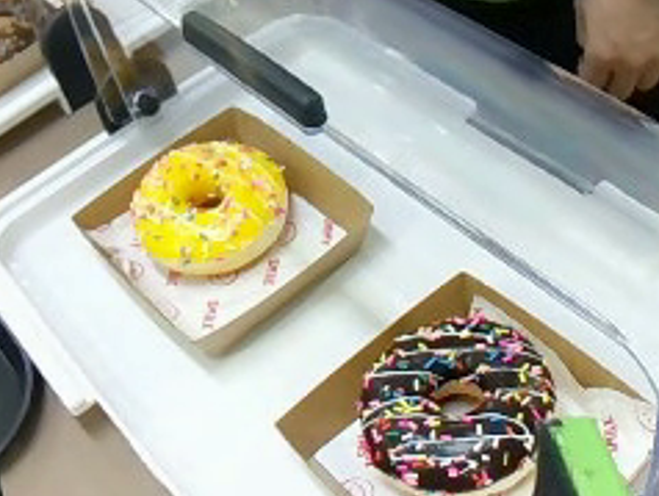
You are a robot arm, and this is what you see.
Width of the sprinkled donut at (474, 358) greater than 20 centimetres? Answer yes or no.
no
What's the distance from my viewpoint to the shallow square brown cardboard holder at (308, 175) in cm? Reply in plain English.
About 60.9 centimetres.
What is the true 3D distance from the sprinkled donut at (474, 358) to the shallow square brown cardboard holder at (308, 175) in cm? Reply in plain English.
About 18.3 centimetres.
